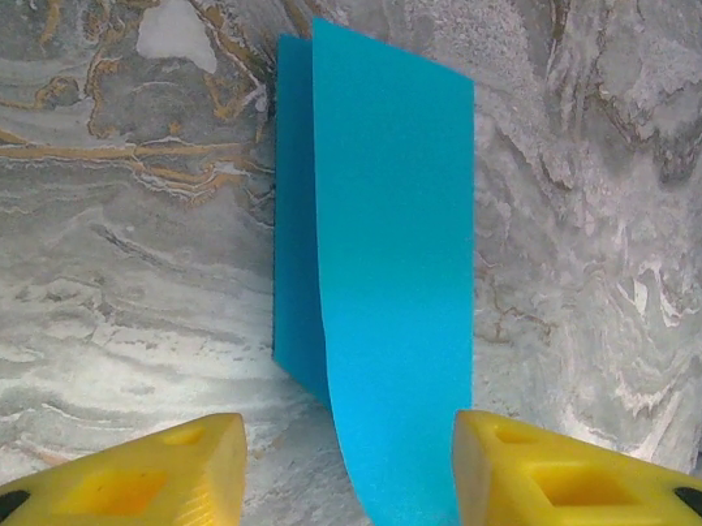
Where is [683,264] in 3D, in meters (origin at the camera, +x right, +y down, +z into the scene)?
(0.279, 0.002, 0.432)

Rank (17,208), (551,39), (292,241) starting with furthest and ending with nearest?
(551,39) > (292,241) > (17,208)

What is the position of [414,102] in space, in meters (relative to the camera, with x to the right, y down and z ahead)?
(0.022, -0.055, 0.174)

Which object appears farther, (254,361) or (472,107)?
(472,107)

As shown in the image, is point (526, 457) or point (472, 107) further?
point (472, 107)

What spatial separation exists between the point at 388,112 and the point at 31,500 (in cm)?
14.1

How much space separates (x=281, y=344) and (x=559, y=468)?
4.17 inches

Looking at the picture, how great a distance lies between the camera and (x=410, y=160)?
0.576 ft

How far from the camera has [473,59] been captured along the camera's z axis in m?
0.210

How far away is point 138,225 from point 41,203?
2.3cm

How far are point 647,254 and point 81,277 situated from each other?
0.377m

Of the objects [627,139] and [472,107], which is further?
[627,139]

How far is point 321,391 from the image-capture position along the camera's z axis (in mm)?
173

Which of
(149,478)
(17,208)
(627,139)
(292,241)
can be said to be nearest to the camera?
(149,478)

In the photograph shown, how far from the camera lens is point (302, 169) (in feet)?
0.517

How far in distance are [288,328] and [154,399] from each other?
0.147 ft

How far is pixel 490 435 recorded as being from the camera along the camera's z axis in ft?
0.261

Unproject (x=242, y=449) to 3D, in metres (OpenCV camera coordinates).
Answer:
(-0.019, 0.034, 0.092)

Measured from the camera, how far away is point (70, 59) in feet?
0.375

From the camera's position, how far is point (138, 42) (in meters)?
0.123

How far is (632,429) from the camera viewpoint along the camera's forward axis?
0.403 m

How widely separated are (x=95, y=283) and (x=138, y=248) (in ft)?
0.044

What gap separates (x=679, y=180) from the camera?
397mm
